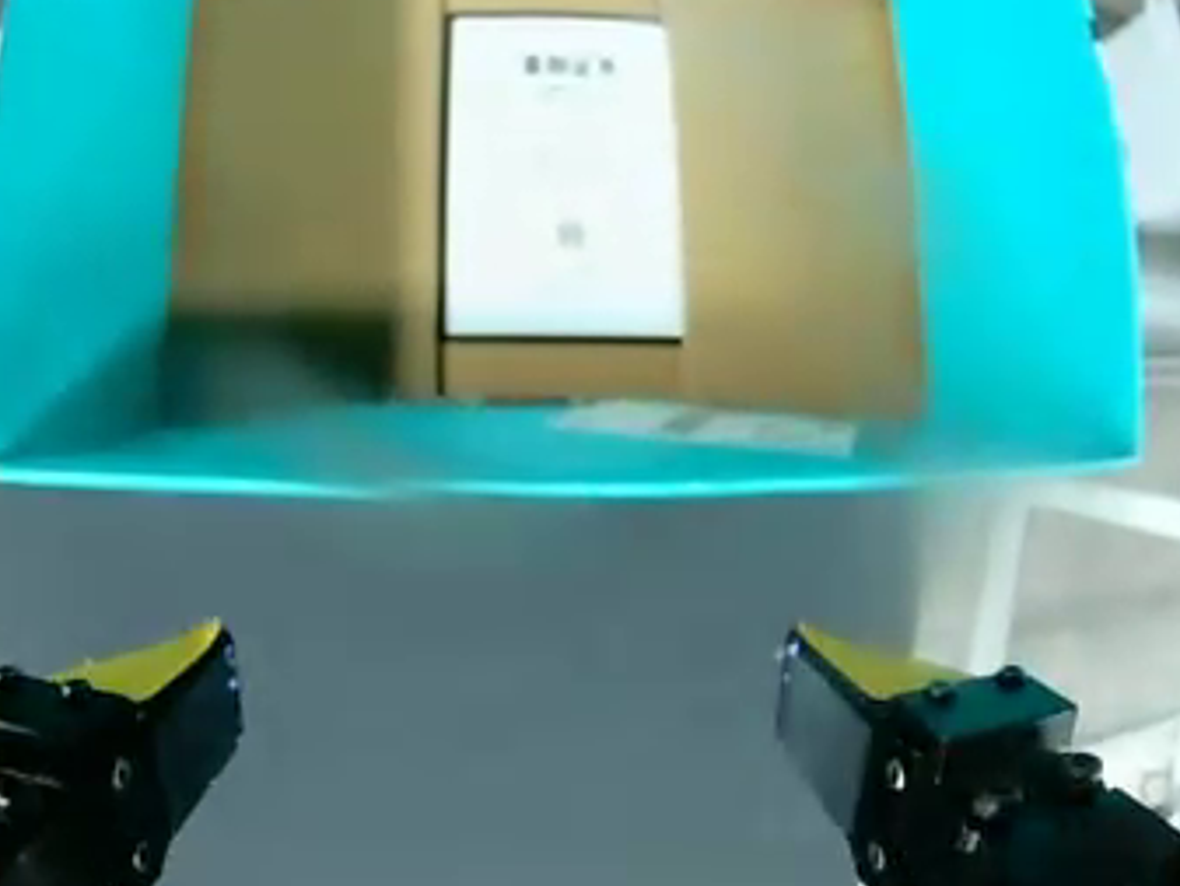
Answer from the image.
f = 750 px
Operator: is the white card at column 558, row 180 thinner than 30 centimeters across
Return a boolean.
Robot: True
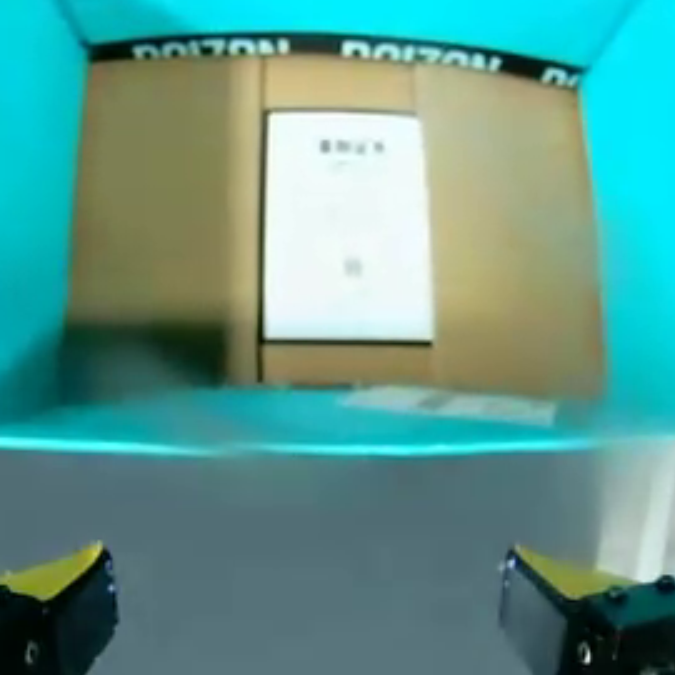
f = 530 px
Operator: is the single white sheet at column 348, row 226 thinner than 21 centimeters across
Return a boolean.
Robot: True
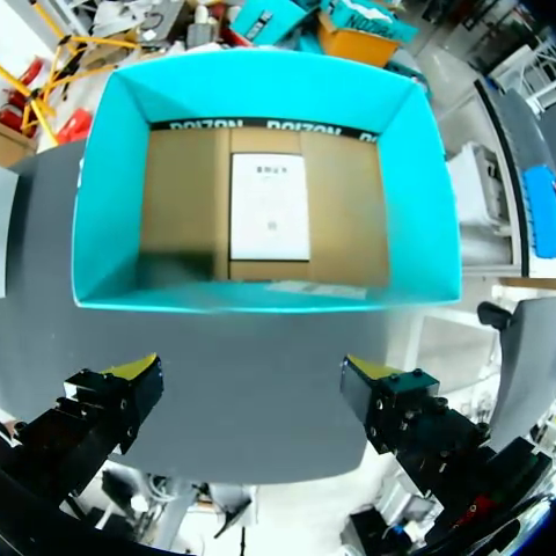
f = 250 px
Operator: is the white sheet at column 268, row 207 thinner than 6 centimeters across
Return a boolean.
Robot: False
